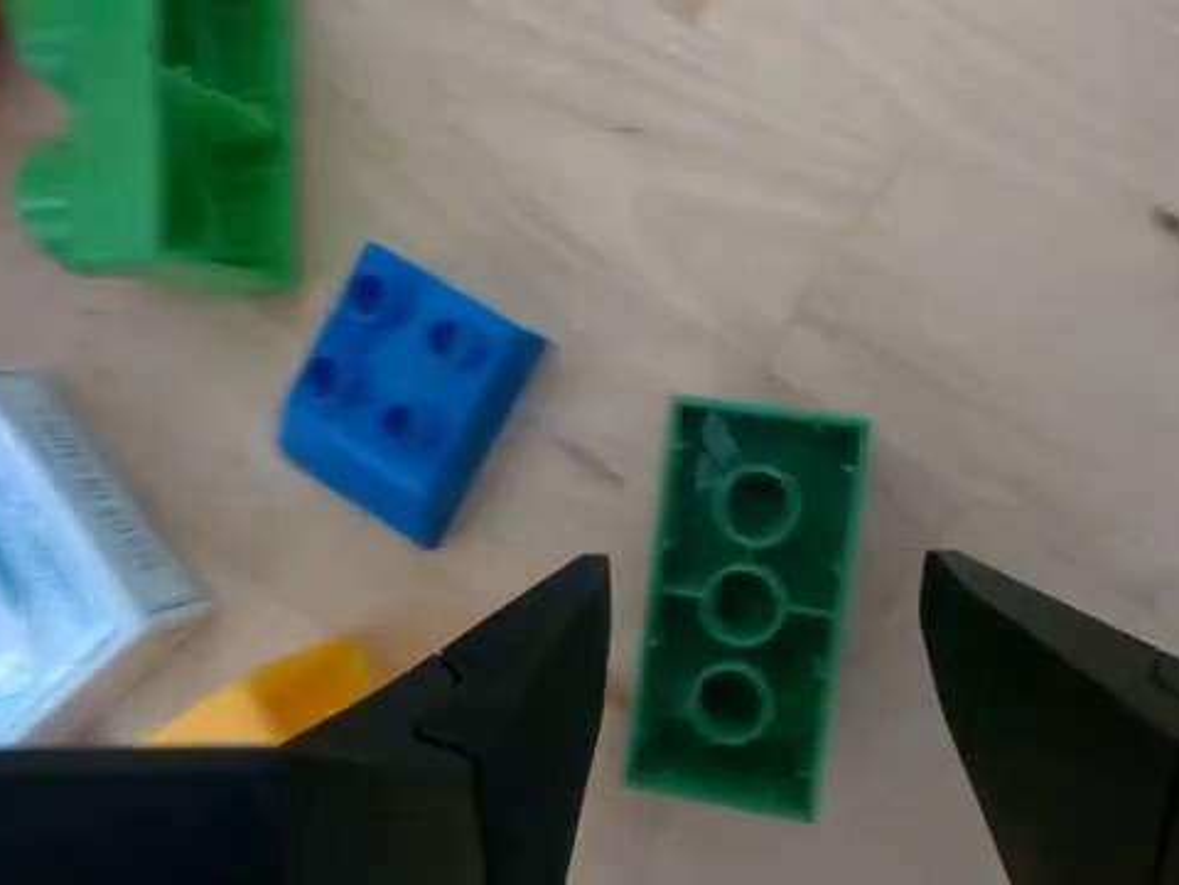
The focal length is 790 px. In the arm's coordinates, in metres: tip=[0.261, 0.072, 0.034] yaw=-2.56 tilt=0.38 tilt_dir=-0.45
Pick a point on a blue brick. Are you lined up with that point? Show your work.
Blue brick: at (418, 367)
Where the gripper would land: (772, 563)
Offset right in the picture: about -0.061 m
Offset up in the picture: about 0.031 m
Picture right, in the arm's axes = (cos(yaw), sin(yaw)) = (cos(-2.56), sin(-2.56)) = (-0.836, -0.549)
Picture up, in the arm's axes = (-sin(yaw), cos(yaw)) = (0.549, -0.836)
Move = offset right * picture right + offset up * picture up = -0.061 * (-0.836, -0.549) + 0.031 * (0.549, -0.836) = (0.068, 0.008) m
Target = tip + move = (0.261, 0.072) + (0.068, 0.008) = (0.329, 0.080) m
Distance to move = sqrt(0.068^2 + 0.008^2) = 0.068 m
Lined up (within 0.02 m)? 0.068 >= 0.02, so no
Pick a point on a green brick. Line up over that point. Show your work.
Green brick: at (767, 463)
Where the gripper would land: (772, 563)
Offset right in the picture: about -0.001 m
Offset up in the picture: about 0.015 m
Picture right, in the arm's axes = (cos(yaw), sin(yaw)) = (cos(-2.56), sin(-2.56)) = (-0.836, -0.549)
Picture up, in the arm's axes = (-sin(yaw), cos(yaw)) = (0.549, -0.836)
Move = offset right * picture right + offset up * picture up = -0.001 * (-0.836, -0.549) + 0.015 * (0.549, -0.836) = (0.009, -0.012) m
Target = tip + move = (0.261, 0.072) + (0.009, -0.012) = (0.270, 0.060) m
Distance to move = sqrt(0.009^2 + (-0.012)^2) = 0.015 m
Lined up to begin with (within 0.02 m)? 0.015 < 0.02, so yes
